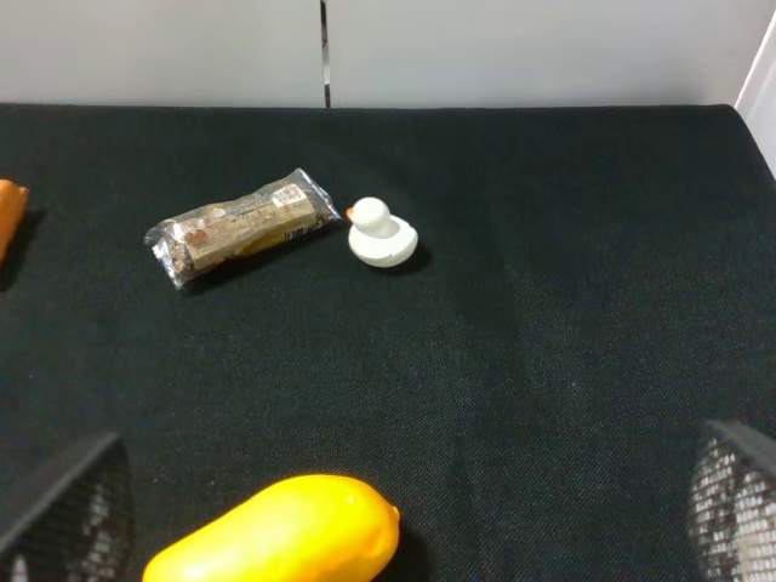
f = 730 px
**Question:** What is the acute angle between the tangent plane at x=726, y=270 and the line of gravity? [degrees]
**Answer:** 90 degrees.

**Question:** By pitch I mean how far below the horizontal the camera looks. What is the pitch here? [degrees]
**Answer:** 47 degrees.

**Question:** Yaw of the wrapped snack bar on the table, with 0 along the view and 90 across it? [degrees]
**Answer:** 53 degrees.

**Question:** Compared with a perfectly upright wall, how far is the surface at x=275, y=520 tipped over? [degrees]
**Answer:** 81 degrees.

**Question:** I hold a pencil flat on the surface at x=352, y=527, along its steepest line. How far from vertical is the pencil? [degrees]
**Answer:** 66 degrees.

